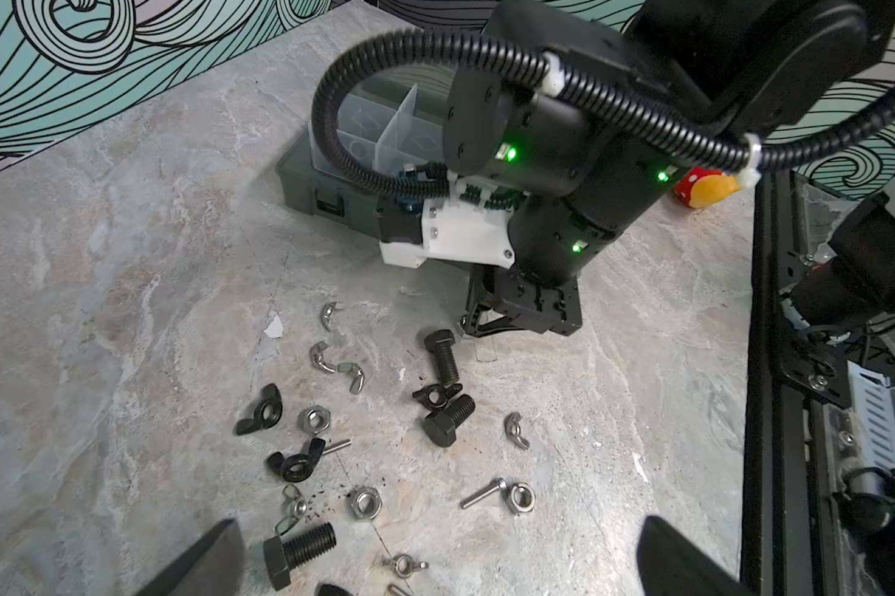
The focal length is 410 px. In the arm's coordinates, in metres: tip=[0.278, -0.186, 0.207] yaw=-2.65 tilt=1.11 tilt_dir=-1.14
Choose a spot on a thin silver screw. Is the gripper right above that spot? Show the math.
Thin silver screw: pixel (496, 486)
Going straight down, the gripper lands at: (400, 586)
Offset right in the picture ≈ 0.067 m
Offset up in the picture ≈ 0.058 m
Picture right, in the arm's axes = (cos(yaw), sin(yaw)) = (cos(-2.65), sin(-2.65)) = (-0.882, -0.472)
Picture up, in the arm's axes = (-sin(yaw), cos(yaw)) = (0.472, -0.882)
Move = offset right * picture right + offset up * picture up = 0.067 * (-0.882, -0.472) + 0.058 * (0.472, -0.882) = (-0.032, -0.083) m
New position = tip + move = (0.278, -0.186) + (-0.032, -0.083) = (0.246, -0.269) m
Length of the move = sqrt((-0.032)^2 + (-0.083)^2) = 0.089 m
Lined up (within 0.02 m)? 0.089 >= 0.02, so no
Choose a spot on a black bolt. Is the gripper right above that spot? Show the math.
Black bolt: pixel (286, 554)
Going straight down, the gripper lands at: (400, 586)
Offset right in the picture ≈ -0.070 m
Offset up in the picture ≈ 0.014 m
Picture right, in the arm's axes = (cos(yaw), sin(yaw)) = (cos(-2.65), sin(-2.65)) = (-0.882, -0.472)
Picture up, in the arm's axes = (-sin(yaw), cos(yaw)) = (0.472, -0.882)
Move = offset right * picture right + offset up * picture up = -0.070 * (-0.882, -0.472) + 0.014 * (0.472, -0.882) = (0.068, 0.021) m
New position = tip + move = (0.278, -0.186) + (0.068, 0.021) = (0.346, -0.165) m
Length of the move = sqrt(0.068^2 + 0.021^2) = 0.071 m
Lined up (within 0.02 m)? 0.071 >= 0.02, so no
